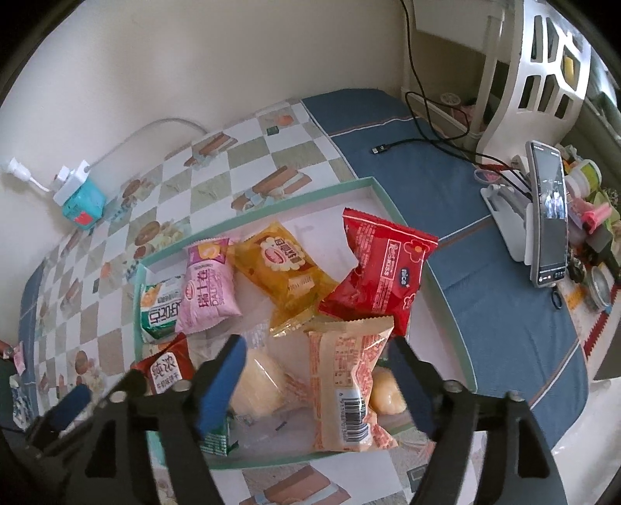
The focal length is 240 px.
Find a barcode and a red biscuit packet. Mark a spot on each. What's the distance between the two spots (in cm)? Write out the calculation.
Barcode: pixel (354, 428), depth ≈ 11.9 cm
Red biscuit packet: pixel (391, 253), depth ≈ 15.2 cm
Difference across the image ≈ 10.9 cm
Depth difference = 15.2 − 11.9 = 3.3 cm
Total distance = √(difference across the image² + depth difference²) = √(10.9² + 3.3²) = 11.4 cm
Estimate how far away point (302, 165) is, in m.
0.291
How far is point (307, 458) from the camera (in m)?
0.140
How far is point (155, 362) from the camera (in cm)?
15.9
